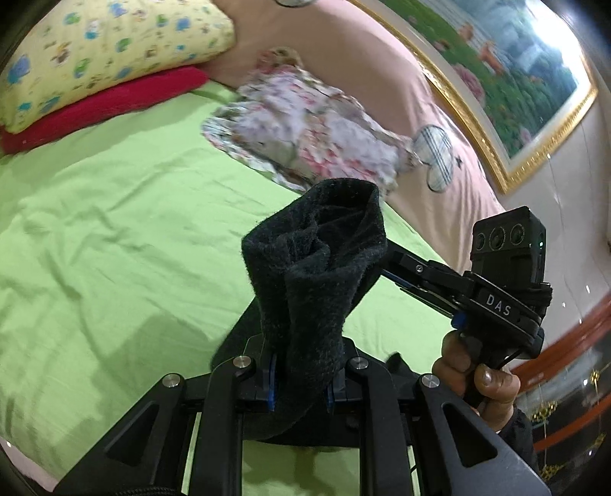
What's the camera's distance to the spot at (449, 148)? 22.0 in
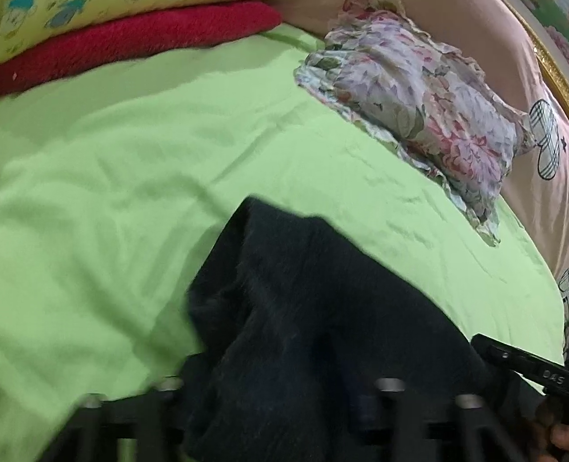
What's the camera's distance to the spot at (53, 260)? 4.1 in
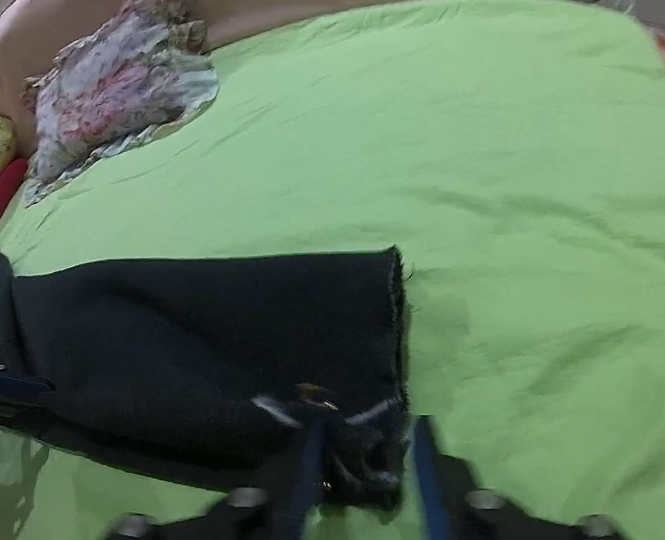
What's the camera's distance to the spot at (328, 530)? 4.8 in
